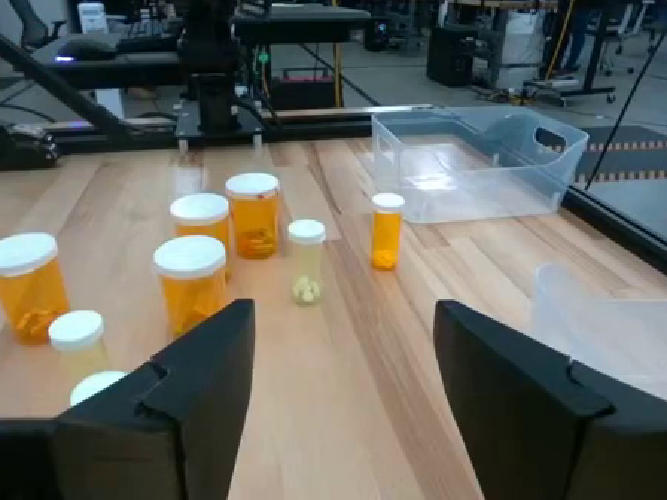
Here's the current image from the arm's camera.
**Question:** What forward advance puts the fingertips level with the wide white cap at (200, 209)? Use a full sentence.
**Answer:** Depth-wise, along the approach, the wide white cap at (200, 209) lies in front of the fingers by 26.0 centimetres.

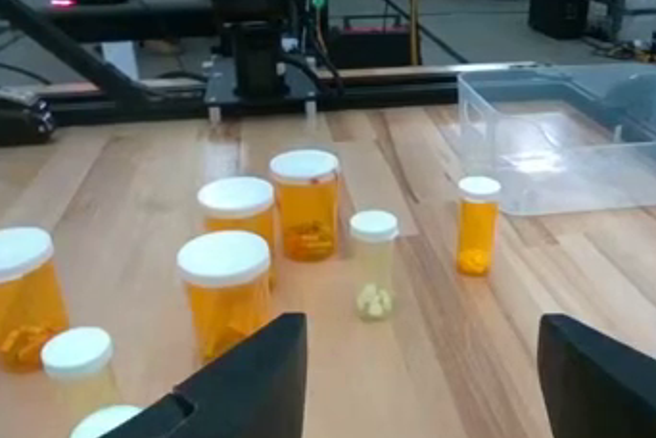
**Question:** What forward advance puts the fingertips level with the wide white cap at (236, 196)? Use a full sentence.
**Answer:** Depth-wise, along the approach, the wide white cap at (236, 196) lies in front of the fingers by 25.8 centimetres.

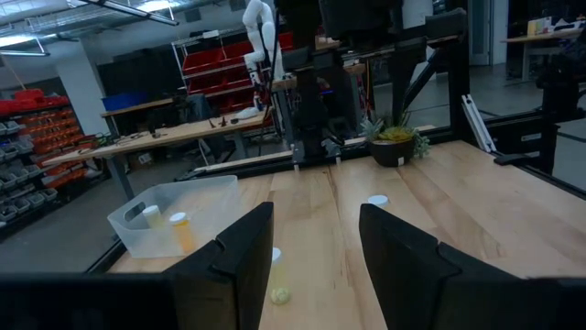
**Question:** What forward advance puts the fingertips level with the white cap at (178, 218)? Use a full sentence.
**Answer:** Depth-wise, along the approach, the white cap at (178, 218) lies in front of the fingers by 31.2 centimetres.

